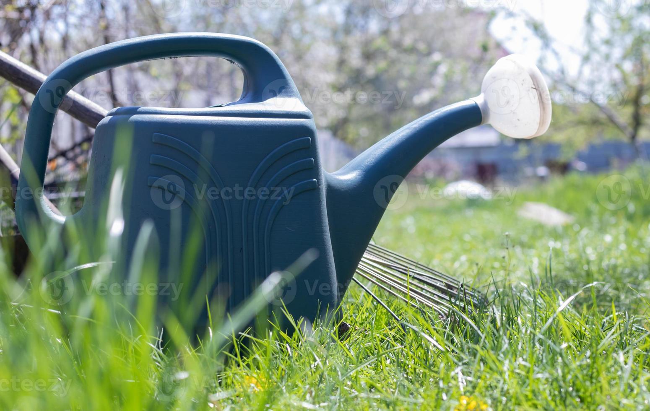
Please tell me the depth of the watering can spout @ (418, 139) as seen from the camera. Measure in centimetres.
93.2

Please tell me the depth of the rake tine @ (420, 275) as seen from the camera. Measure in centimetres.
98.5

Please tell me the depth of the blue plastic watering can as seen from the camera. Measure in centimetres.
81.0

Please tell me the depth of the watering can handle as seen from the camera. Measure in centimetres.
81.5

Please tell me the depth of the white sprinkler head as seen from the camera. Measure in centimetres.
94.5

What's the physical length of the blue plastic watering can? Measure in centimetres.
52.3

How wide do my fingers need to spread to hold the white sprinkler head? Measure in centimetres.
9.7

